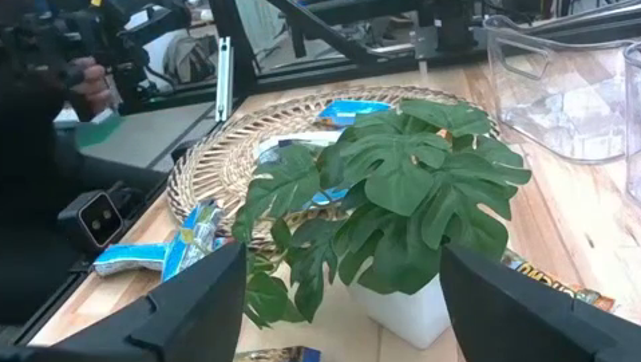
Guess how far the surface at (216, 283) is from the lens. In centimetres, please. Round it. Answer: 8 centimetres
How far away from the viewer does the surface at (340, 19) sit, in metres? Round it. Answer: 1.18 metres
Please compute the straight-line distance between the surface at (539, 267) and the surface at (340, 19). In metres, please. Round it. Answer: 1.02 metres
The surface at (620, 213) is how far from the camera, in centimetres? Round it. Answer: 33 centimetres
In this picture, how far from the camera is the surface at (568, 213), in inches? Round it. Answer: 13 inches
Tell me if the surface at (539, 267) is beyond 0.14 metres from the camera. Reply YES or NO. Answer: YES
